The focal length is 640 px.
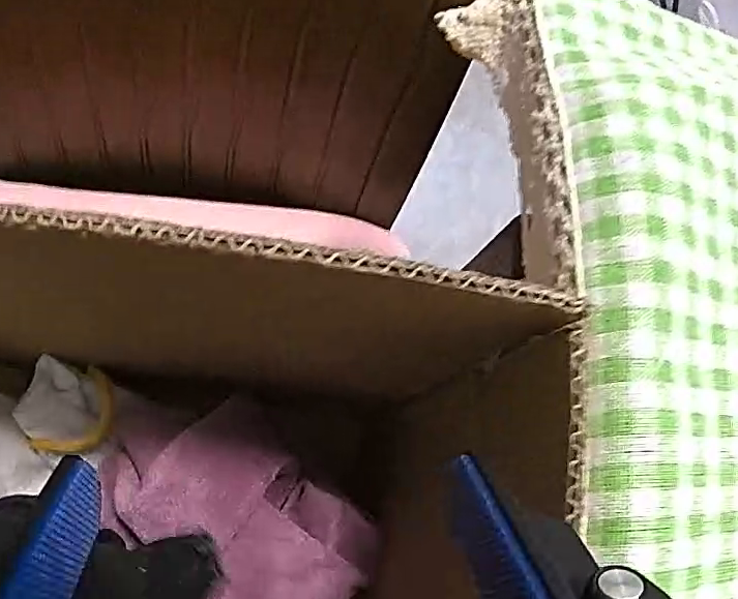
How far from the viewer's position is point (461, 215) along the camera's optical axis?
1.02 meters

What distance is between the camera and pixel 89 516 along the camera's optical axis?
10.4 centimetres

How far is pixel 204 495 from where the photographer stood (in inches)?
9.68

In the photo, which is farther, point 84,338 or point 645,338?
point 84,338

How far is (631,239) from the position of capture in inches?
6.79

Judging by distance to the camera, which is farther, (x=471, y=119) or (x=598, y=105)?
(x=471, y=119)

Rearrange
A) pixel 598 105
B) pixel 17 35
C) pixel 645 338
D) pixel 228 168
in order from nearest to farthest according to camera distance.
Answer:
pixel 645 338 < pixel 598 105 < pixel 17 35 < pixel 228 168

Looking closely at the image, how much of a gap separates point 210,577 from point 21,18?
11.79 inches

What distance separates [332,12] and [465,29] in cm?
9.5

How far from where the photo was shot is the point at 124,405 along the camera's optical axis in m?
0.29

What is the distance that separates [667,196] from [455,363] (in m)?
0.09

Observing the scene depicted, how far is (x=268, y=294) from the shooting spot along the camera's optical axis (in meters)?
0.17

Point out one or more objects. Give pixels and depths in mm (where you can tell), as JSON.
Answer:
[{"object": "yellow band", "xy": [105, 414]}, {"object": "open cardboard box", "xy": [72, 283], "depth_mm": 173}, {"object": "purple towel", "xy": [238, 499], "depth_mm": 250}]

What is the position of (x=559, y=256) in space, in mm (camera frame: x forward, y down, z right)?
(171, -12, 53)

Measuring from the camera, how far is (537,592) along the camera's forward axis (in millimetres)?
78

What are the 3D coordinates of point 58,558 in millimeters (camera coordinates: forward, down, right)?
(87, 42, -48)

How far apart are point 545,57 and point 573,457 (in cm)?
12.7

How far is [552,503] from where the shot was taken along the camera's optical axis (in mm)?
150
